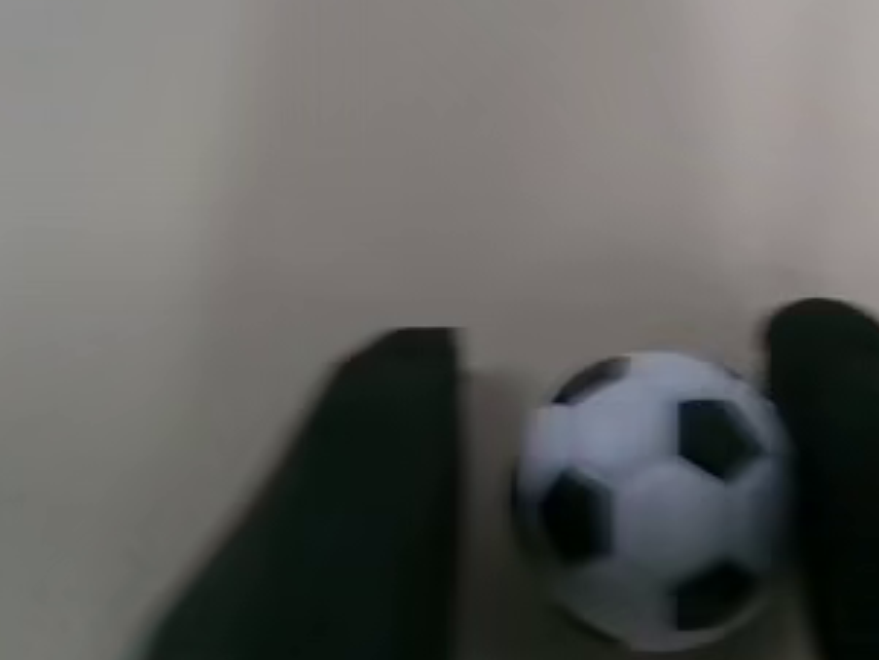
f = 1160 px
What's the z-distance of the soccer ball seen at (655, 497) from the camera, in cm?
roughly 7.9 centimetres
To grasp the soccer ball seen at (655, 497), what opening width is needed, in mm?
roughly 20 millimetres
